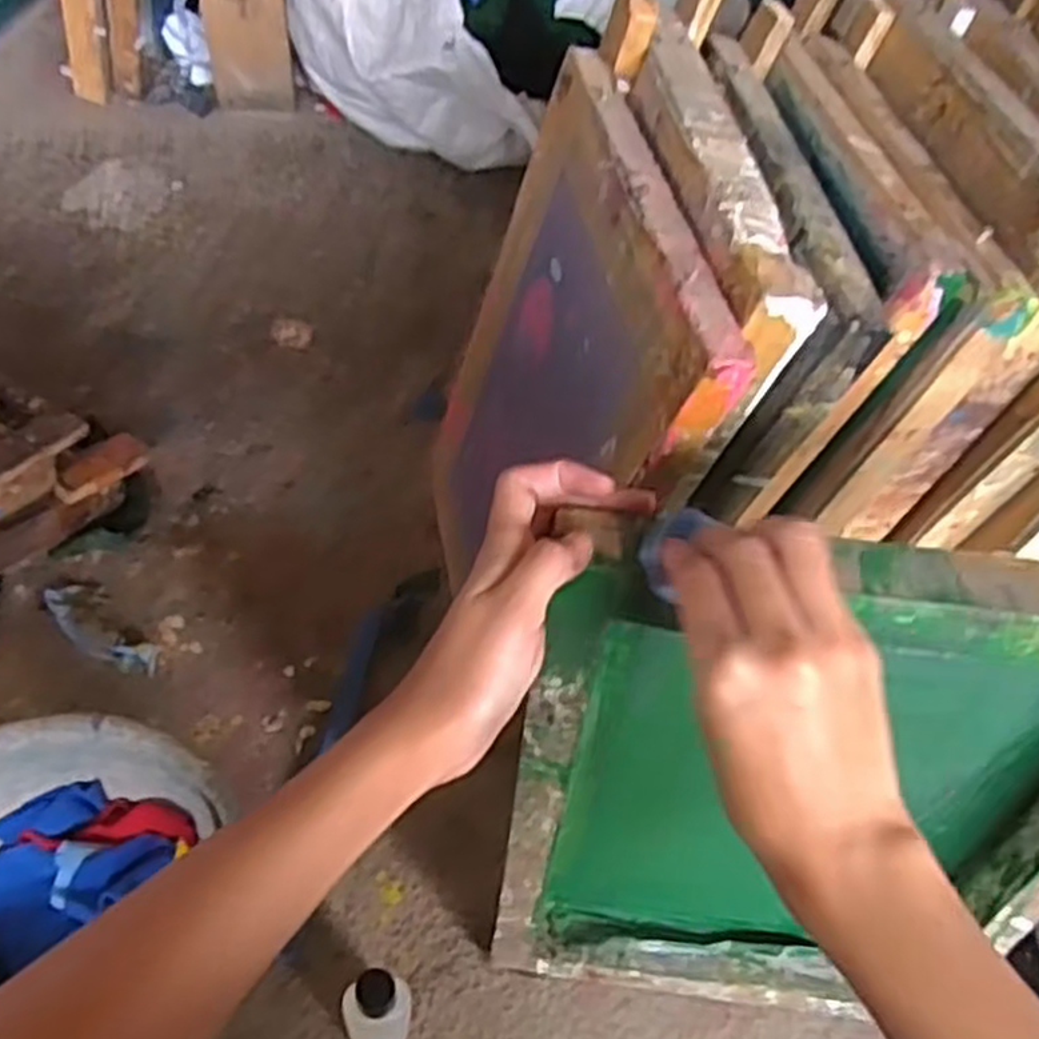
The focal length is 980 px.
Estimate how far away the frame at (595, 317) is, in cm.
68.3
